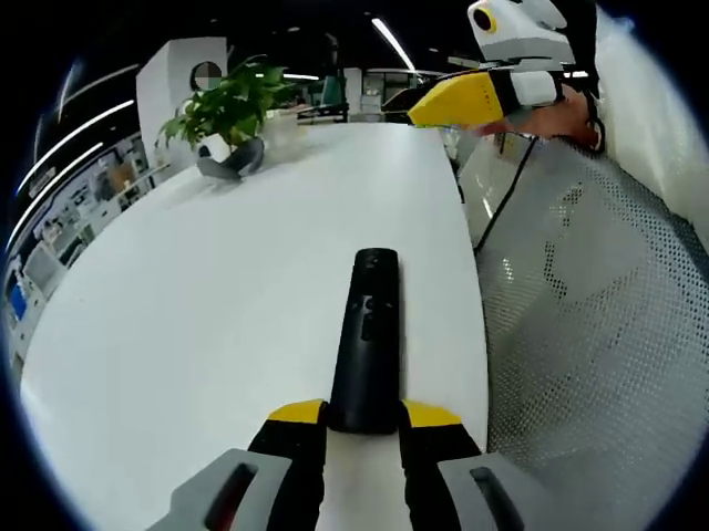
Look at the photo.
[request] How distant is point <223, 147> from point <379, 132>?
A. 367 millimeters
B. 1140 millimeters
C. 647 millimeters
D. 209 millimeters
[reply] C
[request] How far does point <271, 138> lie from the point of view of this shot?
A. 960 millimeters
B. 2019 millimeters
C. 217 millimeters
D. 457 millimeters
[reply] D
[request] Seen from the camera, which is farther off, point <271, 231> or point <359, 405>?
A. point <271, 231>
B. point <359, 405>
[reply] A
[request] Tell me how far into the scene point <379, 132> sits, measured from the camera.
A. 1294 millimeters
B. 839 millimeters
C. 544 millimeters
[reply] B
